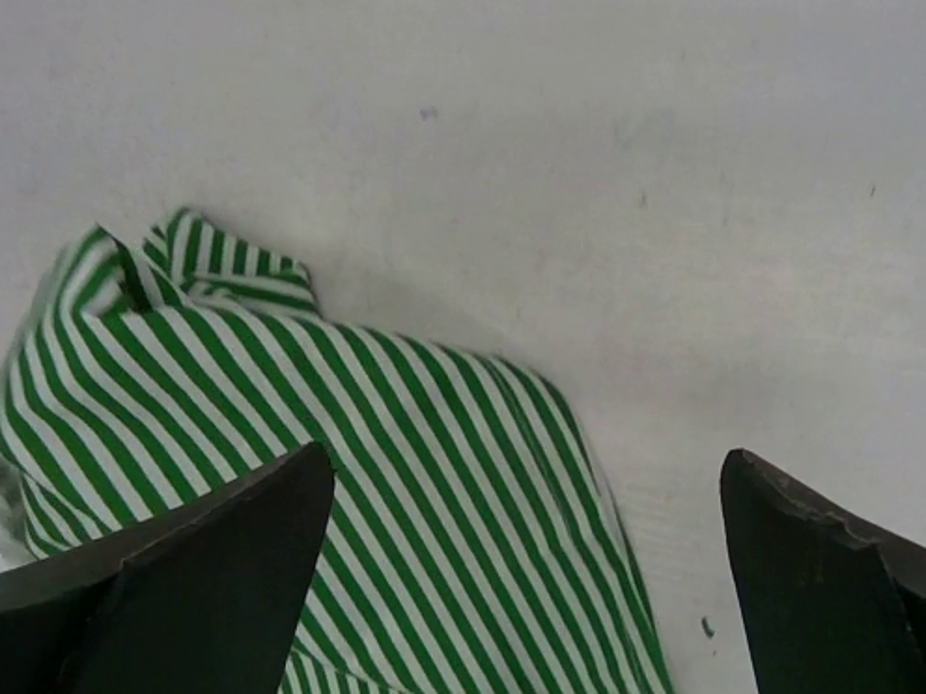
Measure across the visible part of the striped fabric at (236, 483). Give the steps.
True span ≈ 28.7 cm
Endpoints: (1, 373), (670, 687)
Apparent span = √((670 - 1)² + (687 - 373)²) = 739 px
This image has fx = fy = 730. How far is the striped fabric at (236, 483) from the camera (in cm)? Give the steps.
Distance from the camera = focal length · true span / apparent span = 730 · 28.7 / 739 = 28.4 cm
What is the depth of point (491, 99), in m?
0.291
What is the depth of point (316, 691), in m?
0.318
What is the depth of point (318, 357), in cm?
29.0
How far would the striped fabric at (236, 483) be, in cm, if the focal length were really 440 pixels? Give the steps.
Distance from the camera = focal length · true span / apparent span = 440 · 28.7 / 739 = 17.1 cm
